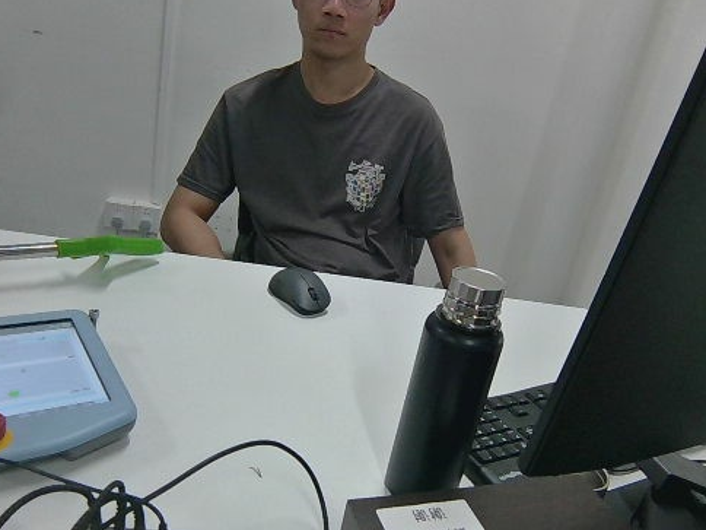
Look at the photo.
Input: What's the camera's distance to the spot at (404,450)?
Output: 60.6cm.
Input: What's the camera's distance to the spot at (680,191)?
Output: 38.1cm.
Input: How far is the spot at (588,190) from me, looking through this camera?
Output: 206.2cm.
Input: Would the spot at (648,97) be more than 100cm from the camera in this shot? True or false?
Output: True.
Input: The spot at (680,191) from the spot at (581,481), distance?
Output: 31.5cm.
